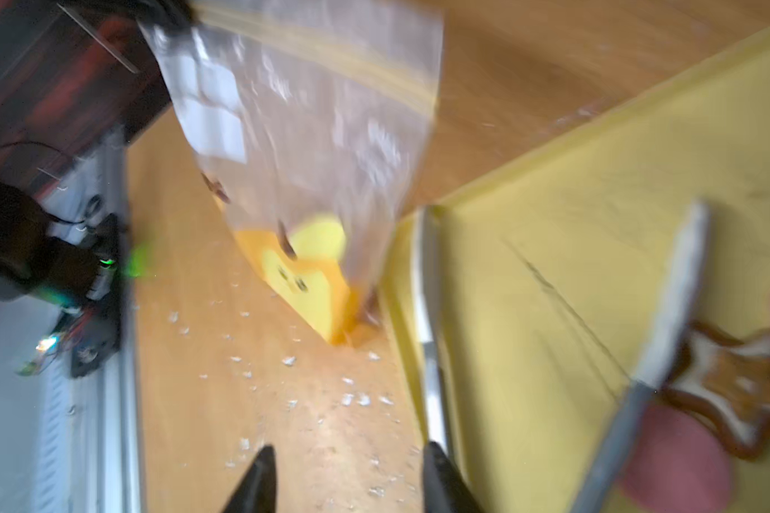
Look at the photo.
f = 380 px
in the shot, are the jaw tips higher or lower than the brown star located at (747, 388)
lower
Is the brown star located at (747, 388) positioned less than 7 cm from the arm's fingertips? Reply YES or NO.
NO
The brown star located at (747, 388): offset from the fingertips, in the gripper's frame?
right: 16.0 cm; down: 2.3 cm; forward: 4.8 cm
